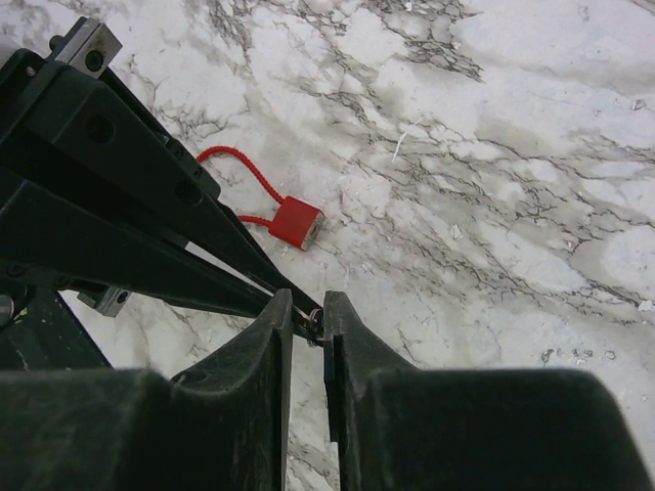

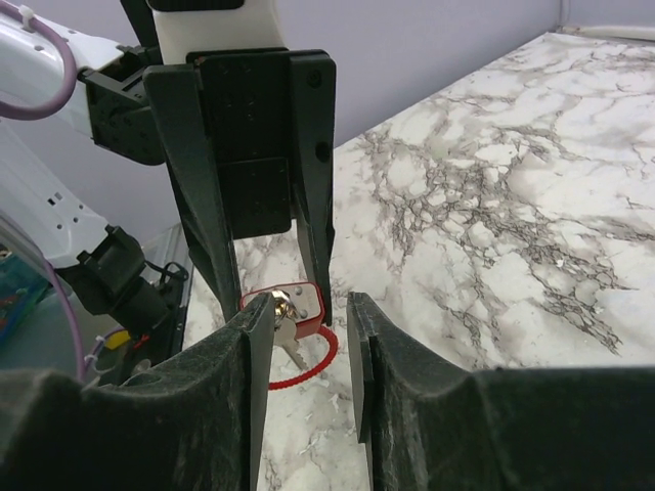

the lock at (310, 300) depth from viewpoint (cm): 16.9
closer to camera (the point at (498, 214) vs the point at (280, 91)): point at (280, 91)
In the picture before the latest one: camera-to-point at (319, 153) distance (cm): 32.7
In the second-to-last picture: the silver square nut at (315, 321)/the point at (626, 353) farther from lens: point at (626, 353)
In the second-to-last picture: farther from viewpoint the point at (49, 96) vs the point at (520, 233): point at (520, 233)
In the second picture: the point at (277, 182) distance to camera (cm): 22.2
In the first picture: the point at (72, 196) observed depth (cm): 11.6
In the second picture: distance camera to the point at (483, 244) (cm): 39.4
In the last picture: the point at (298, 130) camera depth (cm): 18.7
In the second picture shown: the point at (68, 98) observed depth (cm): 28.0
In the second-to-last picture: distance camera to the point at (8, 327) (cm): 39.3
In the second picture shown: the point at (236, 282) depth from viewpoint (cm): 17.7
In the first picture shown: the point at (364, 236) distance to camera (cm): 30.4
